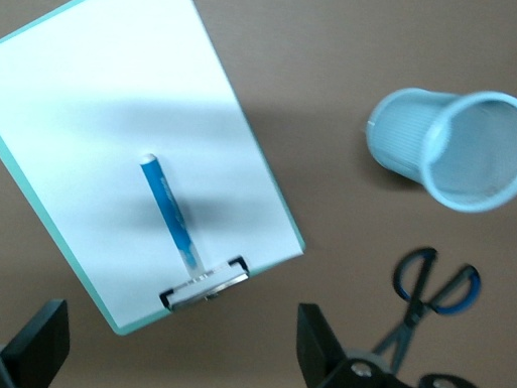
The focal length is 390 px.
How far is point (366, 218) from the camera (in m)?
0.398
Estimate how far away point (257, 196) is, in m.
0.384
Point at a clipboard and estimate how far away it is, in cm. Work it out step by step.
Location: (114, 79)
Edges: (56, 9), (181, 281)
Apparent size = √((181 − 56)² + (281 − 9)²) = 299 px
True size ≈ 28.1 cm
Depth = focal length × true size / apparent size = 390 × 28.1 / 299 = 36.7 cm
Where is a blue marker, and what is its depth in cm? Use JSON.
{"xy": [152, 169], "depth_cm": 36.1}
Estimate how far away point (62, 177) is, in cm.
37.0
